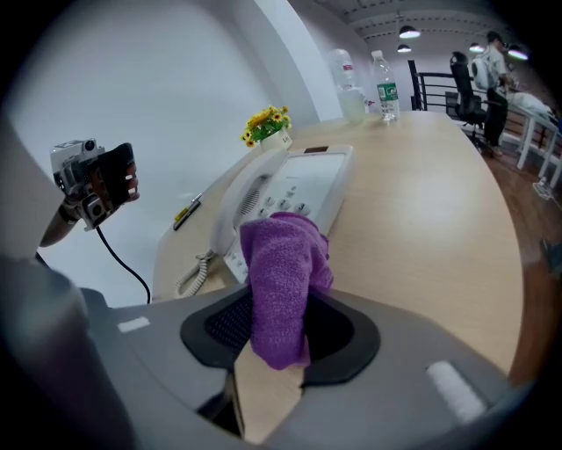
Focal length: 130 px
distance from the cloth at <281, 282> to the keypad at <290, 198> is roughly 104 millimetres
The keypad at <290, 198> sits 154 millimetres from the camera.
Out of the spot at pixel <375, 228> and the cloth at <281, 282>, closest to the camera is the cloth at <281, 282>.
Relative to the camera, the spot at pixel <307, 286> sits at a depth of 79 millimetres.
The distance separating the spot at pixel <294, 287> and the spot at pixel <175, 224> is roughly 682 millimetres.
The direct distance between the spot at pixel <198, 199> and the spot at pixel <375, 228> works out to 770 millimetres.
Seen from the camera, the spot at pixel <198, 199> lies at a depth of 643 millimetres.
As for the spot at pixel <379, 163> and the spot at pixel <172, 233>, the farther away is the spot at pixel <172, 233>.
